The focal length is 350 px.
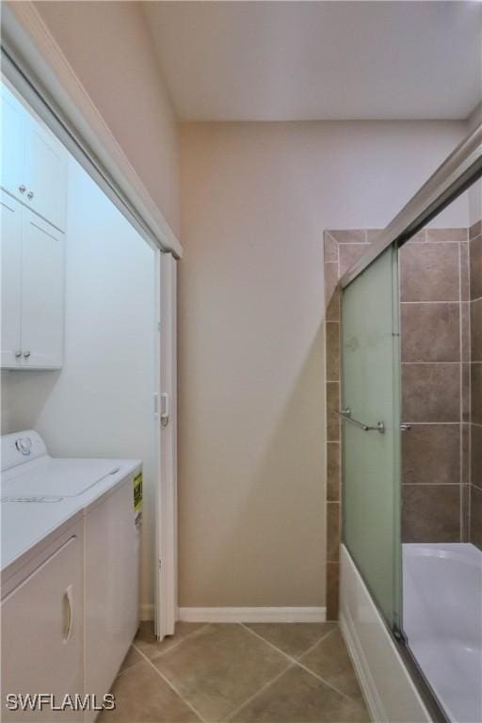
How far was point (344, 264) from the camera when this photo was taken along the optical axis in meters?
1.95

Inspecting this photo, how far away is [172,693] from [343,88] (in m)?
2.91

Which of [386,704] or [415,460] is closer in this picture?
[386,704]

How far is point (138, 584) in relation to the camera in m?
1.85

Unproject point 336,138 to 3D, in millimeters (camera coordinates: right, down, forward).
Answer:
(546, -1272, 1979)

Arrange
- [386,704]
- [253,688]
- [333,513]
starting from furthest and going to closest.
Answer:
[333,513] > [253,688] > [386,704]

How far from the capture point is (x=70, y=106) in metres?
0.82

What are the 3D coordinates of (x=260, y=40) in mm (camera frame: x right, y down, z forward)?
(83, -1378, 1484)

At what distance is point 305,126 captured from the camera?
1978mm

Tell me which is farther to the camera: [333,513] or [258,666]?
[333,513]

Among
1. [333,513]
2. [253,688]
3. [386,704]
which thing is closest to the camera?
[386,704]

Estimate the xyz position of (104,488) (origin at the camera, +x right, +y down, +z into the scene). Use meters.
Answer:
(-0.55, 0.51, 1.40)

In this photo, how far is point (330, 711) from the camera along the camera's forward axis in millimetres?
1387

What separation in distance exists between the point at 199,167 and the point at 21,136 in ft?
2.84

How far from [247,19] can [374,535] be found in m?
2.18

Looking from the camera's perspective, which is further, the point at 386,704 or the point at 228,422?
the point at 228,422

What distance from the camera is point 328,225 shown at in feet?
6.46

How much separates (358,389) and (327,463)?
526mm

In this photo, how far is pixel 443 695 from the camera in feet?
4.18

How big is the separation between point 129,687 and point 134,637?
28 centimetres

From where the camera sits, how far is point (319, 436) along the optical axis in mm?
1953

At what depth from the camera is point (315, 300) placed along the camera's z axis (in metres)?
1.96

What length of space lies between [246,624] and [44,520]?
141 centimetres
